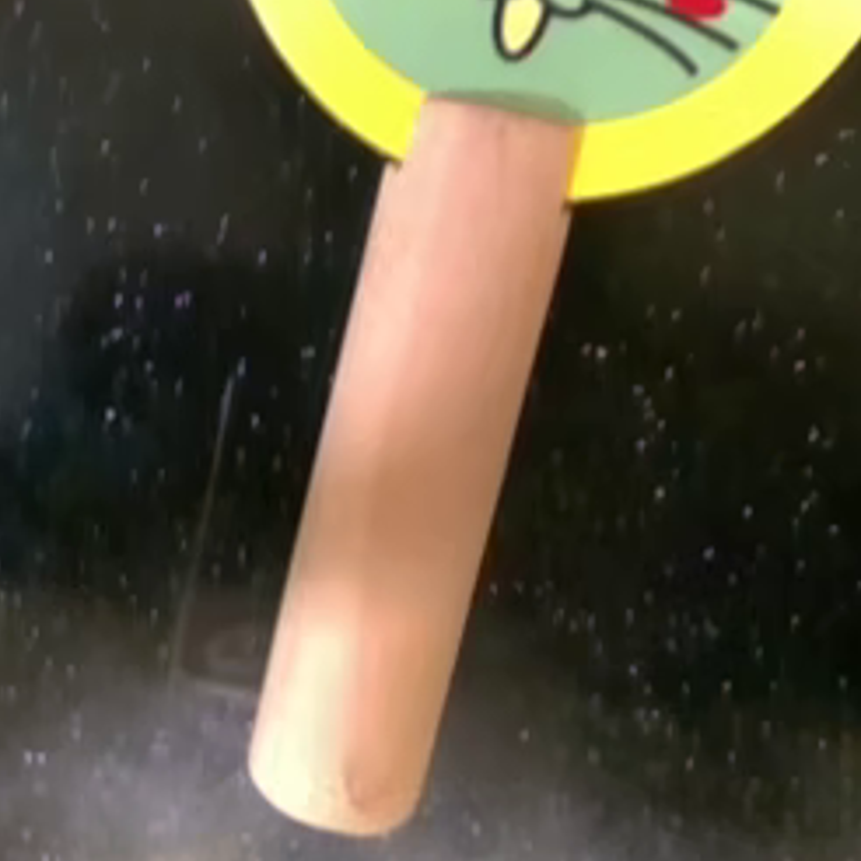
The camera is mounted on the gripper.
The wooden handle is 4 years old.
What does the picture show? A plain wooden handle attached to a round, yellow-rimmed object with a green face, seen against a dark speckled surface.
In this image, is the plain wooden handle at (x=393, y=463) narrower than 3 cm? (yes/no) Yes
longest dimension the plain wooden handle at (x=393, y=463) Roughly 5.7 cm
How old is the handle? 4 years old
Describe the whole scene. A smooth, light wooden handle runs diagonally down from a round object that is cut off by the top of the photo. The round part has a yellow rim and a green face with black lines and a bit of red. Behind them is a dark, shiny surface covered in small pale specks.
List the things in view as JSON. ["wooden handle", "round yellow-rimmed object with a green face and a drawing", "dark speckled surface"]
